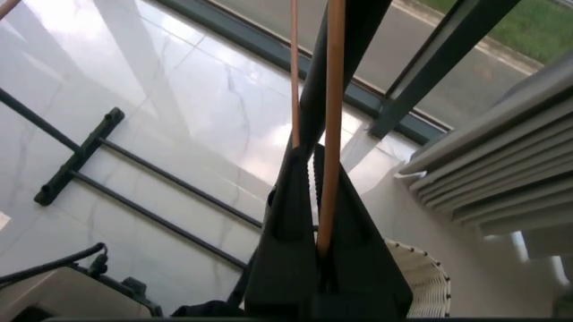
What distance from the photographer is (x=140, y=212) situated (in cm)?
103.9

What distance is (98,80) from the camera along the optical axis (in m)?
1.184

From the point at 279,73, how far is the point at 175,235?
2.622 ft

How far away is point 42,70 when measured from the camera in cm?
116.4

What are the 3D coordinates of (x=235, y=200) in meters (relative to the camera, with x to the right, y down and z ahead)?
(-0.190, 0.150, 1.103)

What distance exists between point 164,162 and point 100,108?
0.350 m

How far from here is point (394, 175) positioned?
1233mm

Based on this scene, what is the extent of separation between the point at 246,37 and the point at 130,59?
0.509 m

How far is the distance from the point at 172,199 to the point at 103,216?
9.46 inches

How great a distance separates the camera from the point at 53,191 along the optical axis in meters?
0.989

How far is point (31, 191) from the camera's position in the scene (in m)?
1.010

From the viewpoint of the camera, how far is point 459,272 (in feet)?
3.766

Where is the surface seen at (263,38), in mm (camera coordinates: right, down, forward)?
(-99, -546, 1280)

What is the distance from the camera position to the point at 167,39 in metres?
1.286

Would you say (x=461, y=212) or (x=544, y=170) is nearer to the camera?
(x=544, y=170)

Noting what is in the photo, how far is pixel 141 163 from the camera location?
3.572ft

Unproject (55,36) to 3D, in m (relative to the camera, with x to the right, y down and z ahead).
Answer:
(-0.986, -0.534, 1.218)

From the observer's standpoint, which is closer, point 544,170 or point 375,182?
point 544,170

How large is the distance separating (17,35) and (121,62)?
43.7cm

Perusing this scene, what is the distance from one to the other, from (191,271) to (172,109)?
638mm
